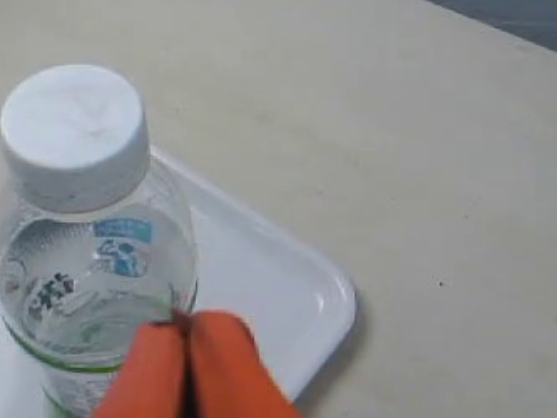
Sweeping sideways from the photo's centre, which direction gets you to the edge without ever passing the white cap near (74, 119), right or left?
Right
If only the right half of the picture were blacked out, would the bottle near (92, 256) be mostly blacked out too?
No
